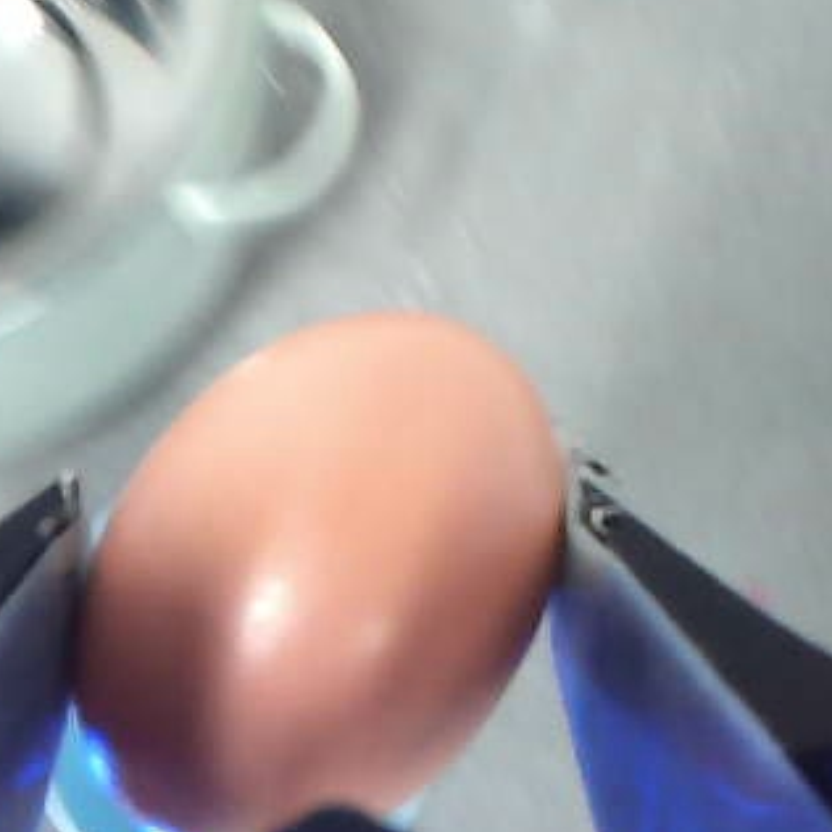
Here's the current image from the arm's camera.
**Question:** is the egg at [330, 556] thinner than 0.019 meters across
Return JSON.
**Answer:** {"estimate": false}

